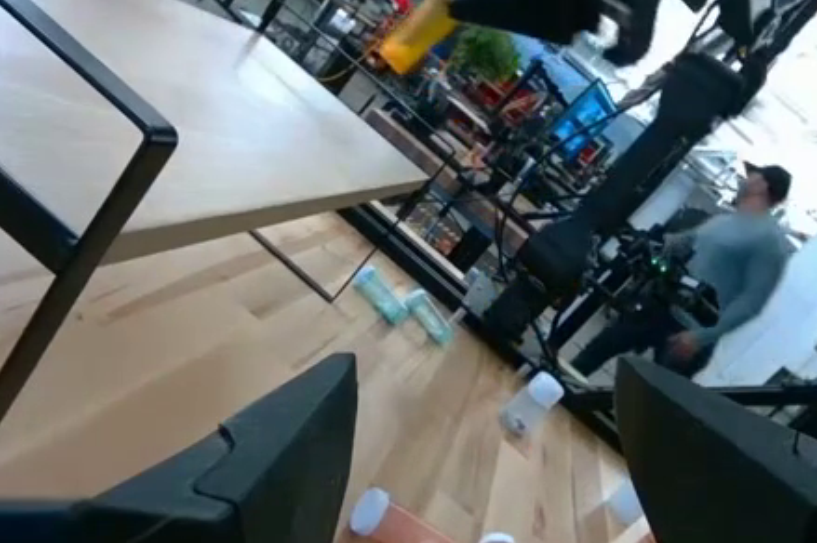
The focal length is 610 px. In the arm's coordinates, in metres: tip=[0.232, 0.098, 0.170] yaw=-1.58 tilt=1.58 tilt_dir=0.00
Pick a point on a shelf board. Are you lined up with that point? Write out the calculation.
Shelf board: at (218, 127)
Where the gripper would land if lowered vertically: below the image
Gap right in the image ≈ -0.104 m
Gap up in the image ≈ 0.166 m
Image right, in the arm's axes = (cos(yaw), sin(yaw)) = (cos(-1.58), sin(-1.58)) = (-0.009, -1.000)
Image up, in the arm's axes = (-sin(yaw), cos(yaw)) = (1.000, -0.009)
Move = gap right * image right + gap up * image up = -0.104 * (-0.009, -1.000) + 0.166 * (1.000, -0.009) = (0.167, 0.103) m
Goal = tip + move = (0.232, 0.098) + (0.167, 0.103) = (0.399, 0.201) m
Length of the move = sqrt(0.167^2 + 0.103^2) = 0.196 m
Lined up (within 0.02 m)? 0.196 >= 0.02, so no
